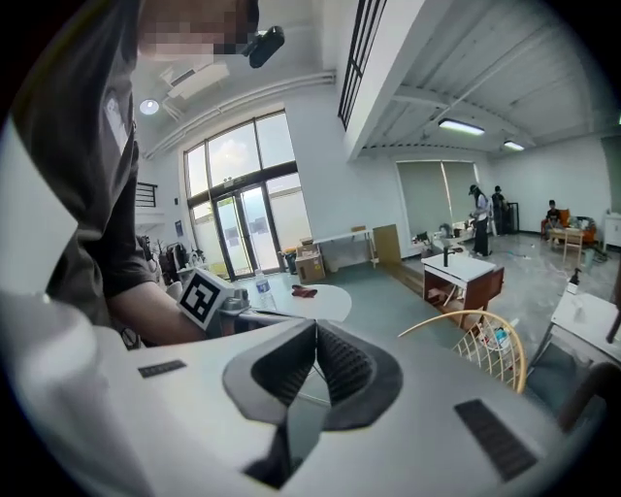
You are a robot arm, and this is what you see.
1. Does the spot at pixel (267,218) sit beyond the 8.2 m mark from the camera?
No.
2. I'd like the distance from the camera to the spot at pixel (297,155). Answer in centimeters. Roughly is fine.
296
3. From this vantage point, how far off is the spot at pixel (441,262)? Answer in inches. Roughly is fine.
45
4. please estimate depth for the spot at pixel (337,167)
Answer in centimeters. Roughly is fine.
298
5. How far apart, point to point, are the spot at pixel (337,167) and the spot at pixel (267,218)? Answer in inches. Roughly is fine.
79
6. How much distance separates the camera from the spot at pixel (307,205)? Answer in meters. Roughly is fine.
3.11
